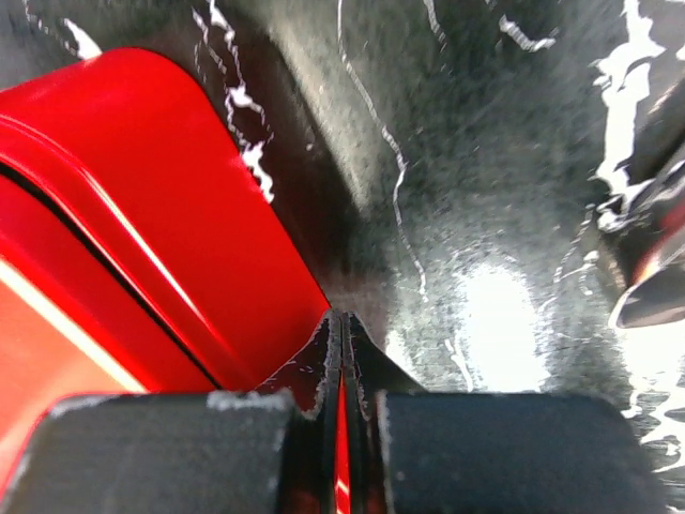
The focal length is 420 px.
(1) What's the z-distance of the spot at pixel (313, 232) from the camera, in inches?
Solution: 5.8 inches.
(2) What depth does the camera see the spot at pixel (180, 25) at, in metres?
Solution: Somewhere near 0.111 metres.
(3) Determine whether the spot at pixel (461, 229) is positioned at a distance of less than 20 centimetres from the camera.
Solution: Yes
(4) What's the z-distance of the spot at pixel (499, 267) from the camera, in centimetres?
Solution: Its depth is about 14.2 centimetres.
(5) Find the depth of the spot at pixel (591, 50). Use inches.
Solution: Close to 3.9 inches.
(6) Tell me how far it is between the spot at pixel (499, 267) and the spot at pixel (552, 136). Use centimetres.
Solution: approx 4.7 centimetres
